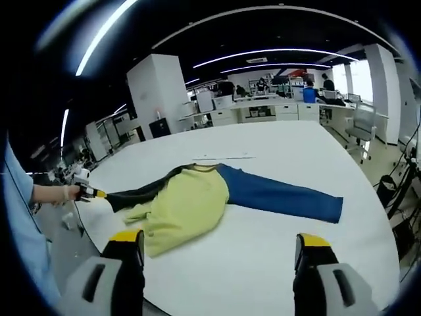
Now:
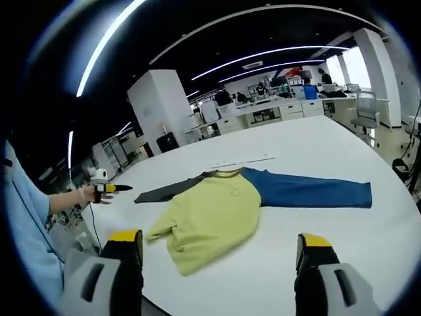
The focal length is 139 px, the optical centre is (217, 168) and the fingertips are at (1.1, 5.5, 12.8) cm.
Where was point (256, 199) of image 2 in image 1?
[224, 196]
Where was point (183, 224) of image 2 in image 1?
[156, 211]
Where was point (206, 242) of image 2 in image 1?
[171, 230]
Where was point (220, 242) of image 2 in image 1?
[183, 232]
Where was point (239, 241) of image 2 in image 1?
[199, 233]
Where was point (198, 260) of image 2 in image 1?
[163, 245]
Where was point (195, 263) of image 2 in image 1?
[160, 247]
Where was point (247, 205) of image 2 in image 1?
[214, 200]
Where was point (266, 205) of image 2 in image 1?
[232, 203]
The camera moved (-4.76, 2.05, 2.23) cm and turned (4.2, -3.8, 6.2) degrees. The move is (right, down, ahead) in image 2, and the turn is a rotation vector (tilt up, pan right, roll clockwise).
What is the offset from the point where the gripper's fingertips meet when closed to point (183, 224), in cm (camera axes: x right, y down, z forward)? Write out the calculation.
Match in image 1: (156, 211)
Lens distortion: too large to triangulate
Depth ≈ 34.2 cm
Right of the camera ≈ -8.9 cm
Down from the camera ≈ 14.8 cm
Offset = (right, down, depth) − fingertips = (-8.9, 14.8, 34.2) − (1.1, 5.5, 12.8) = (-10.0, 9.3, 21.4) cm
Between the fingers? no
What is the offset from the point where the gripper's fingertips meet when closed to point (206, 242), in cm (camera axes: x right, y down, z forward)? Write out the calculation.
Match in image 1: (171, 230)
Lens distortion: too large to triangulate
Depth ≈ 26.4 cm
Right of the camera ≈ -2.2 cm
Down from the camera ≈ 15.5 cm
Offset = (right, down, depth) − fingertips = (-2.2, 15.5, 26.4) − (1.1, 5.5, 12.8) = (-3.3, 10.0, 13.6) cm
Between the fingers? no
